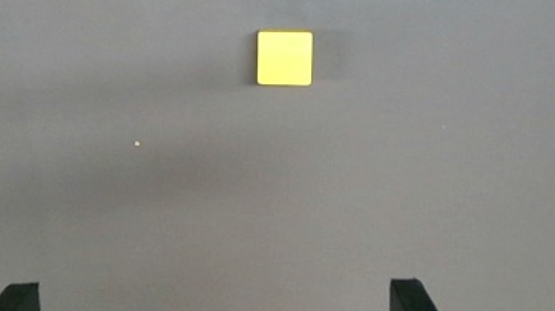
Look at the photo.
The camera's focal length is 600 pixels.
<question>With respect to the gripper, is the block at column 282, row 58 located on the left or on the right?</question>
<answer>right</answer>
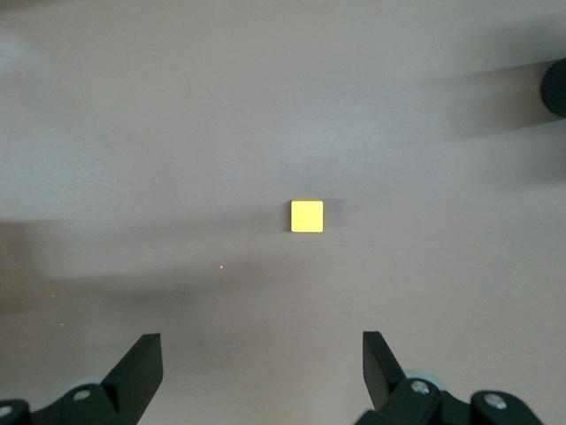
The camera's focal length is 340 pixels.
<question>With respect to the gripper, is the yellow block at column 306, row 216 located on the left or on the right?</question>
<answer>right</answer>
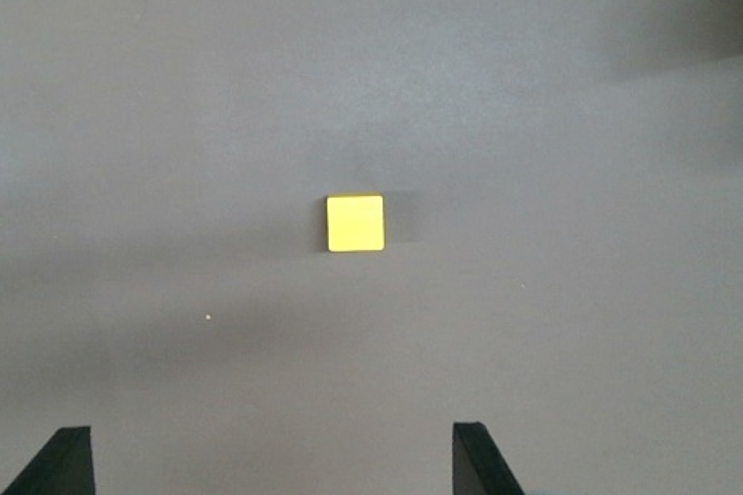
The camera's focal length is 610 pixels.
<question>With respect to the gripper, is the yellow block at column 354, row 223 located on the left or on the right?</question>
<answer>right</answer>
